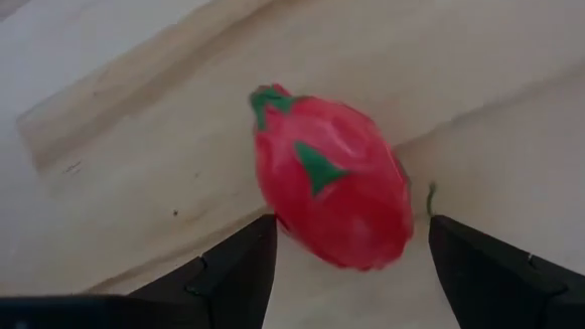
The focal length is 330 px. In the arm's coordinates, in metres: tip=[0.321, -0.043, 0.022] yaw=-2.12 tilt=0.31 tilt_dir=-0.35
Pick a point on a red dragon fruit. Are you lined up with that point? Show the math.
Red dragon fruit: pixel (334, 189)
Where the gripper would land: (354, 232)
Offset right in the picture ≈ -0.006 m
Offset up in the picture ≈ 0.016 m
Picture right, in the arm's axes = (cos(yaw), sin(yaw)) = (cos(-2.12), sin(-2.12)) = (-0.522, -0.853)
Picture up, in the arm's axes = (-sin(yaw), cos(yaw)) = (0.853, -0.522)
Move = offset right * picture right + offset up * picture up = -0.006 * (-0.522, -0.853) + 0.016 * (0.853, -0.522) = (0.017, -0.003) m
New position = tip + move = (0.321, -0.043) + (0.017, -0.003) = (0.338, -0.046) m
Distance to move = sqrt(0.017^2 + (-0.003)^2) = 0.017 m
Lined up (within 0.02 m)? 0.017 < 0.02, so yes
